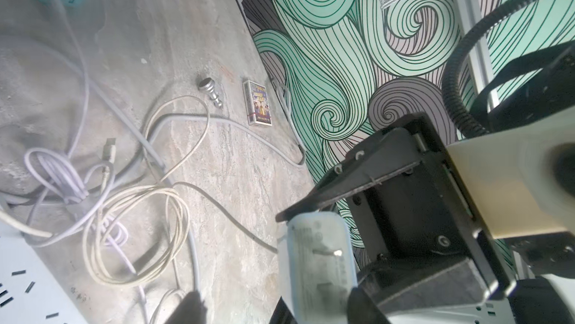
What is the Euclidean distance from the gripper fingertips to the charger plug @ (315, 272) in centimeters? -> 1.9 centimeters.
